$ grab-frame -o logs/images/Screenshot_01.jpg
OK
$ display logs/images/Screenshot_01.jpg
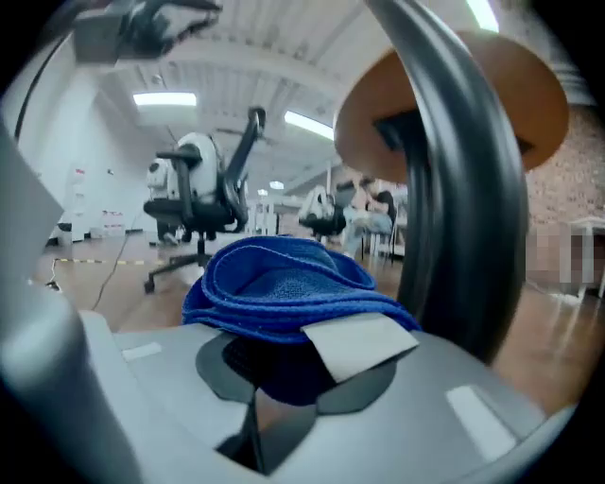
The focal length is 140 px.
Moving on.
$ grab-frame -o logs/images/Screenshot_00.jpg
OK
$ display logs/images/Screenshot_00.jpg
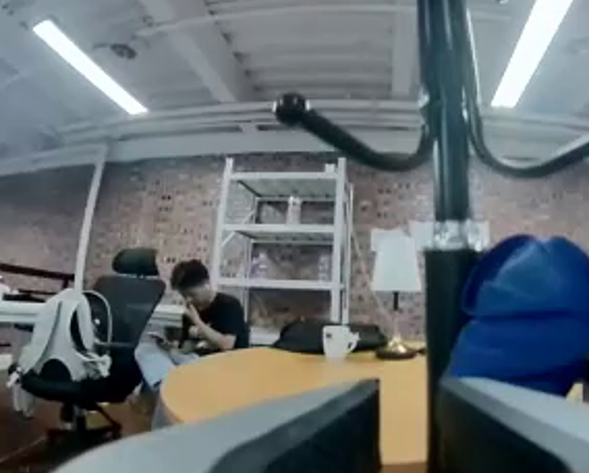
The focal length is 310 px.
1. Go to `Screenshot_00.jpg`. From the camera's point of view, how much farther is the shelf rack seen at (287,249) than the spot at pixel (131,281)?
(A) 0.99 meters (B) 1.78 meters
A
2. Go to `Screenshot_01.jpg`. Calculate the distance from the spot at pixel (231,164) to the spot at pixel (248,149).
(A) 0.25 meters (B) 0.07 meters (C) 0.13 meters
C
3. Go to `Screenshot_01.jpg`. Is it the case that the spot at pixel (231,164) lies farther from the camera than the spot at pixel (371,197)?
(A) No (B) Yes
A
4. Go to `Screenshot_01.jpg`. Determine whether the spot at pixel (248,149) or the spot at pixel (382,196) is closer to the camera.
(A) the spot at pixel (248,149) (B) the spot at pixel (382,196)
A
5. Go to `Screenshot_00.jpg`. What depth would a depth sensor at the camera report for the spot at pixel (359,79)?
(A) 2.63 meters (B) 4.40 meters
A
